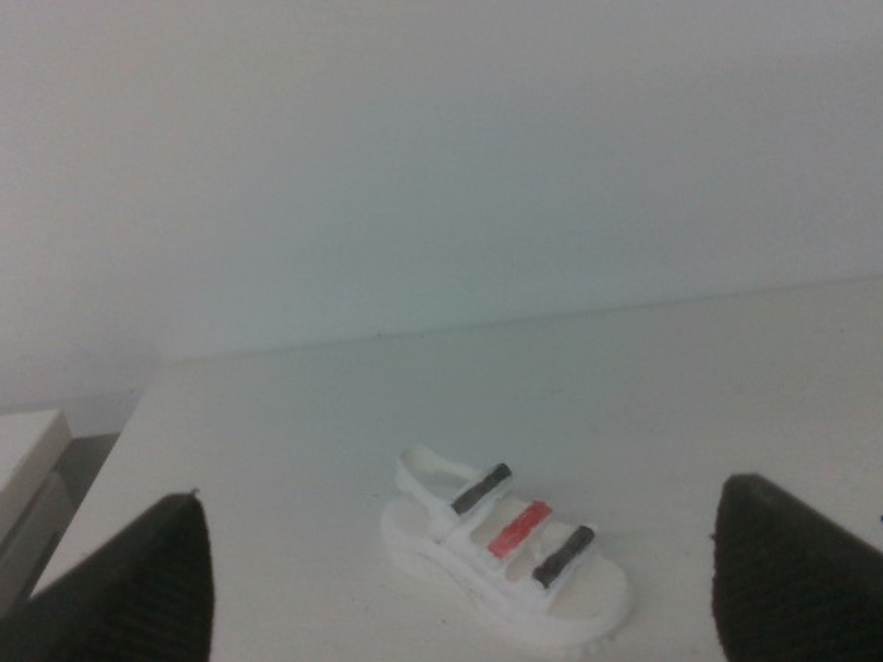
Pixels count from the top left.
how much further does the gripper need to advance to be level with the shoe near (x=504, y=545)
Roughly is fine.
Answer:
Around 8 in
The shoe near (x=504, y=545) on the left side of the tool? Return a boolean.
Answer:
False
